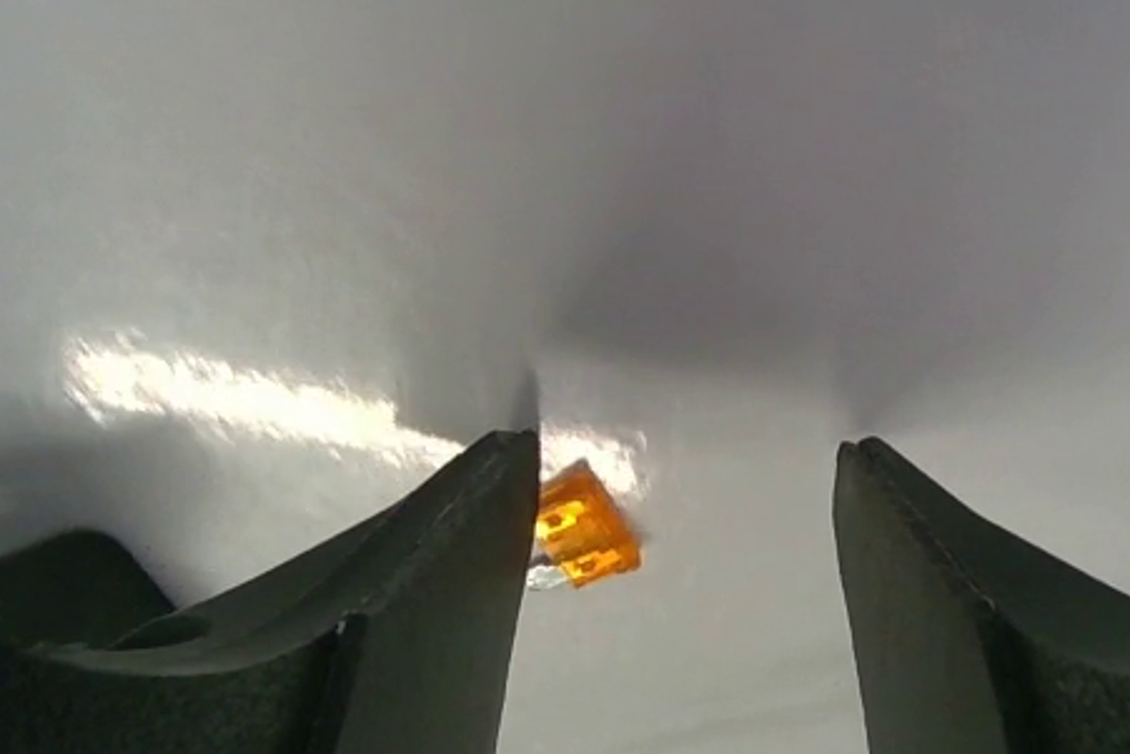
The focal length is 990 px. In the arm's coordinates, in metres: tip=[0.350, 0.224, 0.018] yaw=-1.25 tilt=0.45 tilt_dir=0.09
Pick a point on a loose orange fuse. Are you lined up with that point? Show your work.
Loose orange fuse: at (585, 522)
Where the gripper would land: (663, 436)
Gap right in the picture ≈ -0.014 m
Gap up in the picture ≈ -0.016 m
Picture right, in the arm's axes = (cos(yaw), sin(yaw)) = (cos(-1.25), sin(-1.25)) = (0.315, -0.949)
Picture up, in the arm's axes = (-sin(yaw), cos(yaw)) = (0.949, 0.315)
Move = gap right * picture right + gap up * picture up = -0.014 * (0.315, -0.949) + (-0.016) * (0.949, 0.315) = (-0.020, 0.008) m
Target = tip + move = (0.350, 0.224) + (-0.020, 0.008) = (0.330, 0.232) m
Distance to move = sqrt((-0.020)^2 + 0.008^2) = 0.022 m
Lined up (within 0.02 m)? 0.022 >= 0.02, so no
